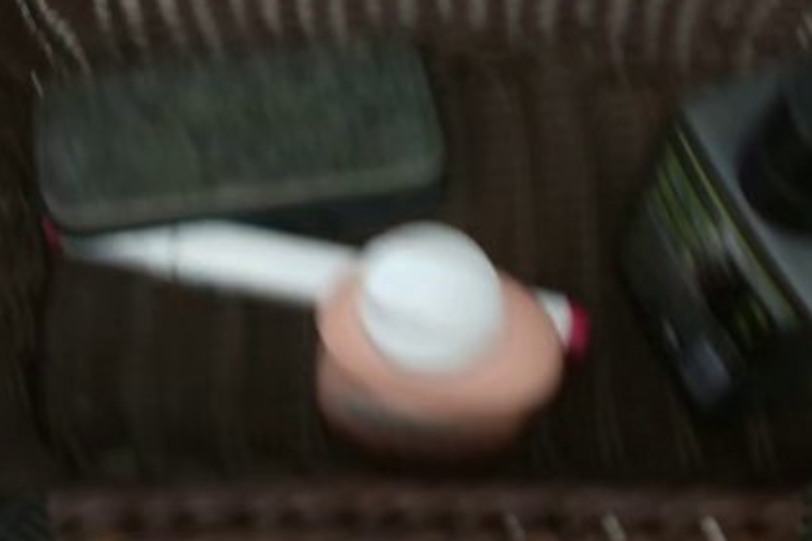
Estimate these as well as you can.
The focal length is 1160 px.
Question: what length is the dark green rectangular eraser block located at (x=238, y=133)
In metres, please.
Answer: close to 0.127m

Question: i wonder if the dark green rectangular eraser block located at (x=238, y=133) is wider than 0.1m
Answer: No.

Question: Which object lies further away from the lens, the dark green rectangular eraser block located at (x=238, y=133) or the white cap located at (x=432, y=340)?
Answer: The more distant is the dark green rectangular eraser block.

